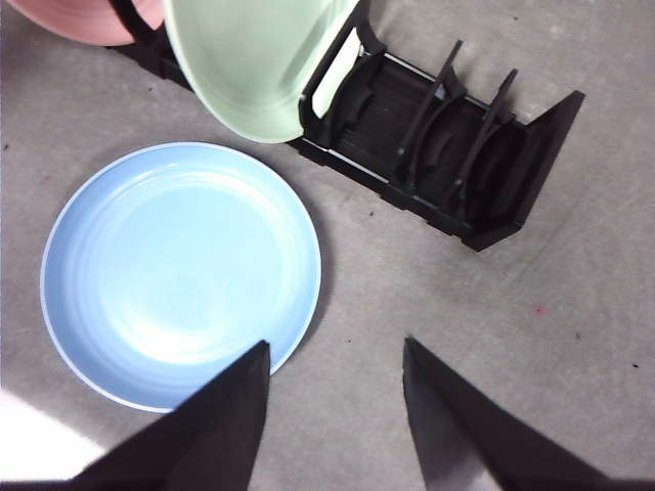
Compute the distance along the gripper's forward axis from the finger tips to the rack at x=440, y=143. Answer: Only counting the approach direction, the rack at x=440, y=143 is forward of the fingertip plane by 29.1 cm.
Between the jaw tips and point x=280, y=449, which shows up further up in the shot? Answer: In the shot, the jaw tips appear further up.
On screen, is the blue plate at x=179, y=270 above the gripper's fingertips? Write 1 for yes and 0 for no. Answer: 1.
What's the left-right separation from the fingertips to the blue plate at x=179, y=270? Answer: Laterally, the blue plate at x=179, y=270 lies away from the gripper tips by 12.3 cm left.
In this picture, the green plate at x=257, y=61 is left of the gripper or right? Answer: Relative to my fingers, the green plate at x=257, y=61 is on my left.
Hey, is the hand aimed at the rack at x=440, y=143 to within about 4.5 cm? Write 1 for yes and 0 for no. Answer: 0
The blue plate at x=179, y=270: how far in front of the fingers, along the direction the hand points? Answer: Moving straight along its axis, the tool tip reaches the level of the blue plate at x=179, y=270 after 22.6 cm.
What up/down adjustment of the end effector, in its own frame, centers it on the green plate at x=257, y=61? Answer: Relative to where the jaws point in the wrist view, the green plate at x=257, y=61 is 7.4 cm up.
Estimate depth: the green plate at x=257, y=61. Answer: From the viewpoint of this photo, the green plate at x=257, y=61 is 34.3 cm away.
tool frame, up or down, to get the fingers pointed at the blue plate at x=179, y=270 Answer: In the gripper frame, pointing straight at the blue plate at x=179, y=270 requires the gripper to move down.
